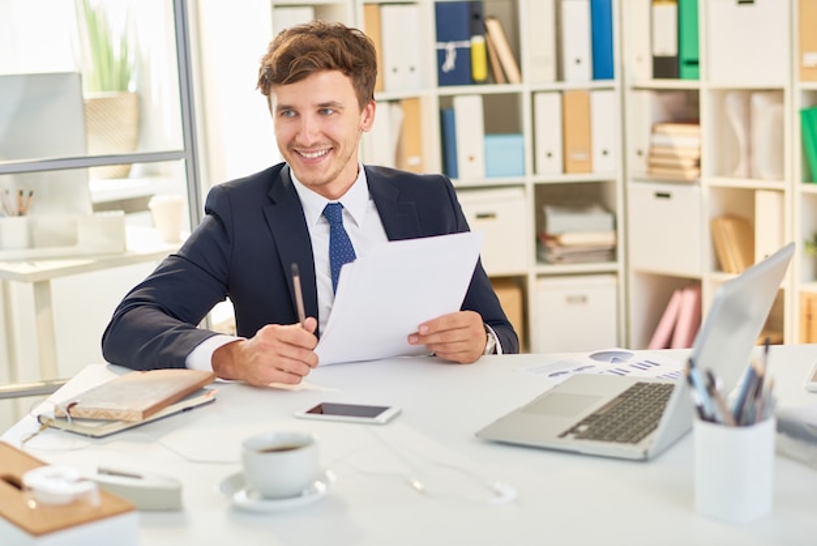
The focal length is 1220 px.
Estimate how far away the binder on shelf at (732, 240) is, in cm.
444.5
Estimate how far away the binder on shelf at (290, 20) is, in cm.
447.3
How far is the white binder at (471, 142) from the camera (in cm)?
470.7
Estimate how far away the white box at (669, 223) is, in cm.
460.5
